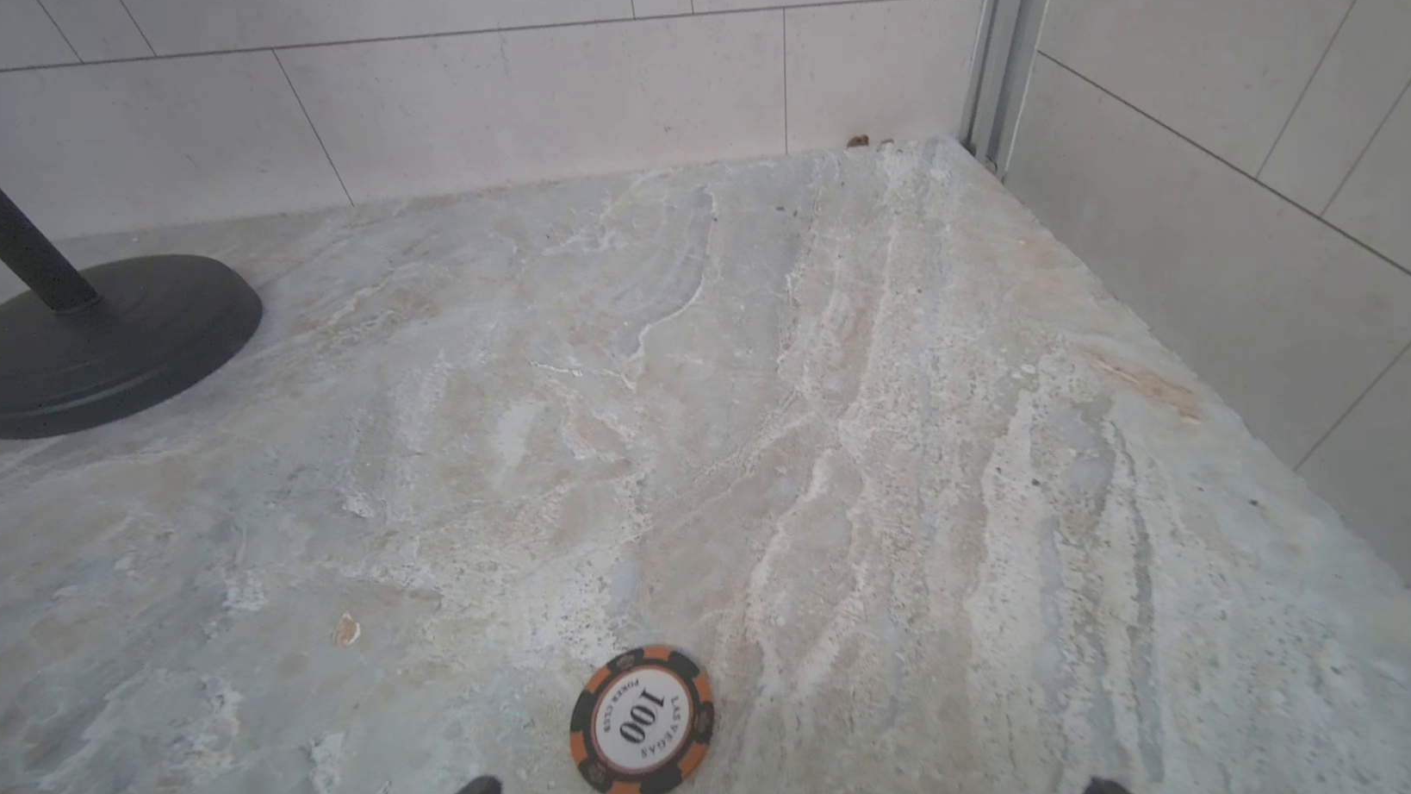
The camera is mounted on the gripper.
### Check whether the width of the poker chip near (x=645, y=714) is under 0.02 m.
No

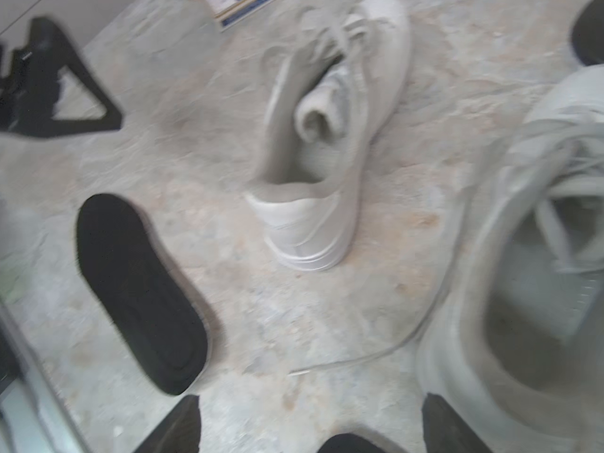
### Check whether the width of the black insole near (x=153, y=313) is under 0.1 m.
Yes

